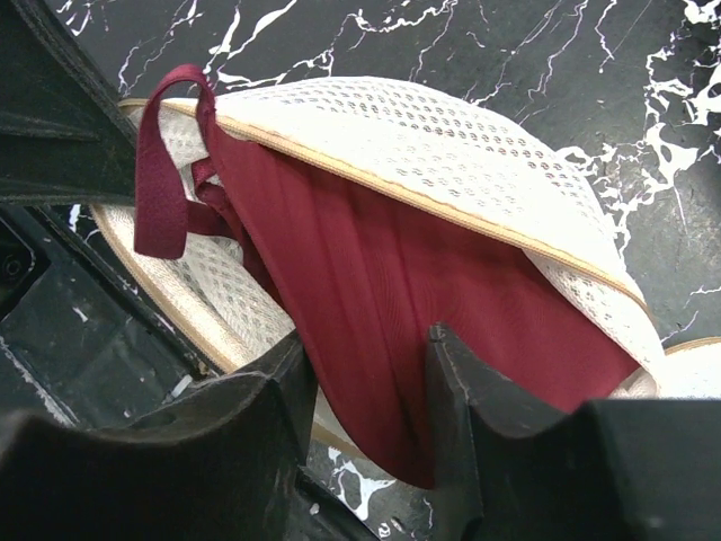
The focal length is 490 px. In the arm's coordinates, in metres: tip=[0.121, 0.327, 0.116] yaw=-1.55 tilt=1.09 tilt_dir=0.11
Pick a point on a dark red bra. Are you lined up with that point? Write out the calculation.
Dark red bra: pixel (373, 271)
Going straight down, the gripper lands at: (370, 333)
Offset right in the picture ~ 0.000 m
Offset up in the picture ~ 0.020 m
Picture right, in the arm's axes = (cos(yaw), sin(yaw)) = (cos(-1.55), sin(-1.55)) = (0.021, -1.000)
Picture up, in the arm's axes = (-sin(yaw), cos(yaw)) = (1.000, 0.021)
Move = offset right * picture right + offset up * picture up = 0.000 * (0.021, -1.000) + 0.020 * (1.000, 0.021) = (0.020, 0.000) m
Goal = tip + move = (0.121, 0.327) + (0.020, 0.000) = (0.141, 0.327) m
Distance to move = sqrt(0.020**2 + 0.000**2) = 0.02000 m
Lined up (within 0.02 m)? 0.02000 >= 0.02, so no
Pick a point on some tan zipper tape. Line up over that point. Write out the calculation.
Tan zipper tape: pixel (247, 132)
Going straight down, the gripper lands at: (370, 333)
Offset right in the picture ~ -0.034 m
Offset up in the picture ~ 0.059 m
Picture right, in the arm's axes = (cos(yaw), sin(yaw)) = (cos(-1.55), sin(-1.55)) = (0.021, -1.000)
Picture up, in the arm's axes = (-sin(yaw), cos(yaw)) = (1.000, 0.021)
Move = offset right * picture right + offset up * picture up = -0.034 * (0.021, -1.000) + 0.059 * (1.000, 0.021) = (0.058, 0.035) m
Goal = tip + move = (0.121, 0.327) + (0.058, 0.035) = (0.179, 0.362) m
Distance to move = sqrt(0.058**2 + 0.035**2) = 0.068 m
Lined up to begin with (within 0.02 m)? 0.068 >= 0.02, so no
